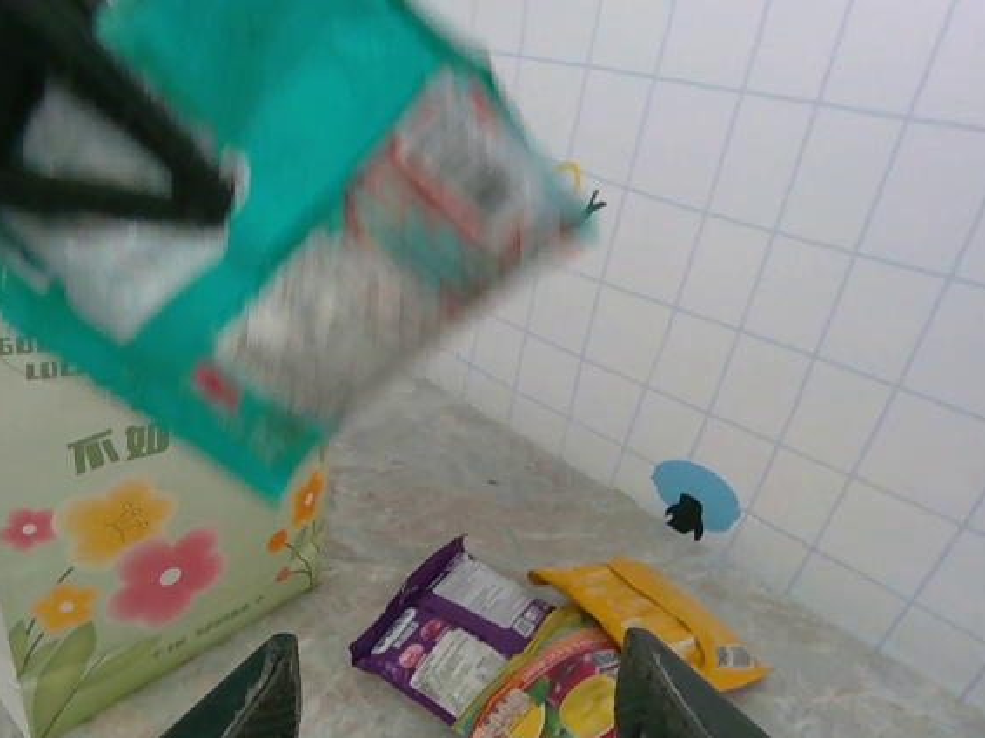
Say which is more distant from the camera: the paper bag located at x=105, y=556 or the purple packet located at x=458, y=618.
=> the purple packet
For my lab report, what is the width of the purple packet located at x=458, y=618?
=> roughly 0.090 metres
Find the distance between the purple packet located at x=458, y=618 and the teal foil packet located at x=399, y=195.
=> roughly 0.344 metres
